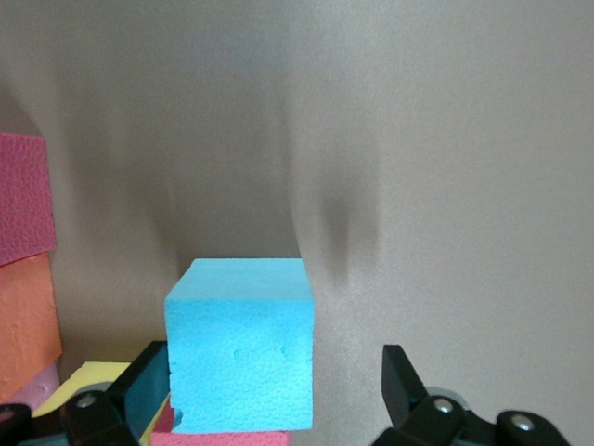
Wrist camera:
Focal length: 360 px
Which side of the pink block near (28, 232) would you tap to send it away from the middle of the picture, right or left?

Right

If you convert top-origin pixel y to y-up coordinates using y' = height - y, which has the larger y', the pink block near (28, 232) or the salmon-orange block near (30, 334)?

The pink block

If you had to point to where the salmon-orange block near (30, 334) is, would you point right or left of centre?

Left

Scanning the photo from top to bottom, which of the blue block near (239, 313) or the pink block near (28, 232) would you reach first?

The pink block

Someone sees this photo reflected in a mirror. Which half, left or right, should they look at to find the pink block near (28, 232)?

Right

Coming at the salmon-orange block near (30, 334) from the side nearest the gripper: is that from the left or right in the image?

Right

